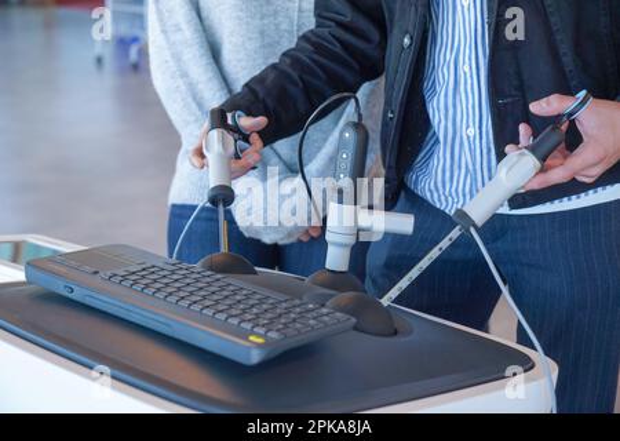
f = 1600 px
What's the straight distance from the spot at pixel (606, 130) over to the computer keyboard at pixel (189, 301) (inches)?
~19.8 inches.
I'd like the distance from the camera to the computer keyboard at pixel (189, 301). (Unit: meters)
~1.535 meters.
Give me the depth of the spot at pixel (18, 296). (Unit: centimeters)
~165.8 centimeters.
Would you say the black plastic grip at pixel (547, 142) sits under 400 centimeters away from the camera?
Yes.
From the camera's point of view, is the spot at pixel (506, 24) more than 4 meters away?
No.
